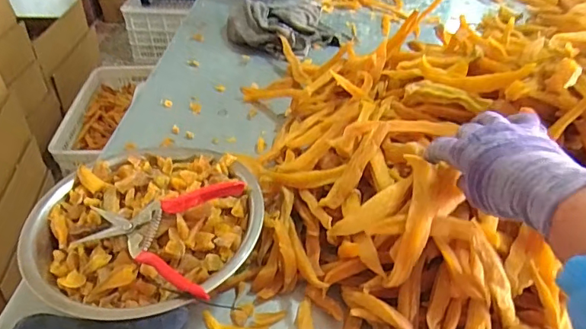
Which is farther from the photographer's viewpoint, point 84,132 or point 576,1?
point 84,132

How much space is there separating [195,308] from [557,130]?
0.451 m

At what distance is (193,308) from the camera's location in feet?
1.693

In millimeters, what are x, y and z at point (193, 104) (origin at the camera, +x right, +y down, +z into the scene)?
(-172, -101, 814)

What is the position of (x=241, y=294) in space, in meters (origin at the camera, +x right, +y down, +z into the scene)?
(-0.059, 0.146, 0.527)

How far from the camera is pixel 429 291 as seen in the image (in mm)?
496

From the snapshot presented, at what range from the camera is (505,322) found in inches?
18.12

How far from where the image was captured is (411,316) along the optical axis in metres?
0.465

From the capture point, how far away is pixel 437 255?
48.6 cm

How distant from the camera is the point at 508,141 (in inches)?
16.32

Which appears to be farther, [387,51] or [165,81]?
[165,81]

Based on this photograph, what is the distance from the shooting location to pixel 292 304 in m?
0.523

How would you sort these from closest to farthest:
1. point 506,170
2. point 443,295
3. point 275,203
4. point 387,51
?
point 506,170 → point 443,295 → point 275,203 → point 387,51

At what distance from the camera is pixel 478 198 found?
16.43 inches

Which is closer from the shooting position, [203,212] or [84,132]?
[203,212]

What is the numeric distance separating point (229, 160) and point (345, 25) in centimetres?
55.4

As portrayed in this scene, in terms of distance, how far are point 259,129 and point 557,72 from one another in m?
0.410

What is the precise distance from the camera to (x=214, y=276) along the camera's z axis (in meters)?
0.465

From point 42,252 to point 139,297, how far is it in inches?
5.40

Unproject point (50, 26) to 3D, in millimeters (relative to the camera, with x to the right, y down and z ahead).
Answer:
(-969, -550, 1887)

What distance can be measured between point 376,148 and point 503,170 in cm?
18.6

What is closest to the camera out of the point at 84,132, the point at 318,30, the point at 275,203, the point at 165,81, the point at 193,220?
the point at 193,220

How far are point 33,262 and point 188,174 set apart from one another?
0.192 metres
